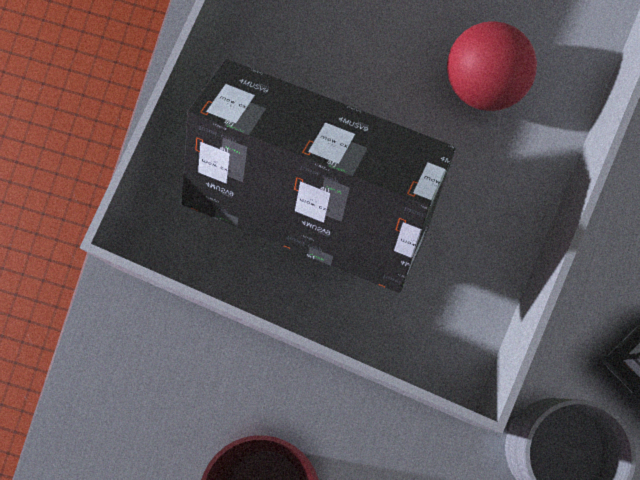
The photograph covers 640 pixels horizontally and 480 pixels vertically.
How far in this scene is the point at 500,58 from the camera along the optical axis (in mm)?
774

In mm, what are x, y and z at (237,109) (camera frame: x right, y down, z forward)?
(-53, -84, 687)

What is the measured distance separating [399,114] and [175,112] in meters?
0.176

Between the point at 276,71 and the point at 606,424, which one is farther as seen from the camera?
the point at 276,71

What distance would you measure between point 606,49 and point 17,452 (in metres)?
0.940

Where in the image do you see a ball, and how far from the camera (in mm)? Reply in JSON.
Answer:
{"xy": [492, 66], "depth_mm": 774}

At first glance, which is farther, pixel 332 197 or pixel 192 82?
pixel 192 82

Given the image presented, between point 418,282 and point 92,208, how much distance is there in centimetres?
73.9

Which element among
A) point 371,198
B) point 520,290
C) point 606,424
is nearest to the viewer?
point 371,198

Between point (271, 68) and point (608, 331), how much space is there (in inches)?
12.98

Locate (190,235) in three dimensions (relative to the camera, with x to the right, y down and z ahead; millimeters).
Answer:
(-99, -3, 823)

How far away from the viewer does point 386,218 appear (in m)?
0.680

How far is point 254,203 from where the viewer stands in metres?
0.719

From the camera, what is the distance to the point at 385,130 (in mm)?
694

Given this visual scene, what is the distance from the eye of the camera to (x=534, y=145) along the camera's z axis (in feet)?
2.732

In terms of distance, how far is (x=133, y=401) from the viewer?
0.809m

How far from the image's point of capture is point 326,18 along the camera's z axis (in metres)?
0.846

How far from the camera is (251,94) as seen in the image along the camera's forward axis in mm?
697
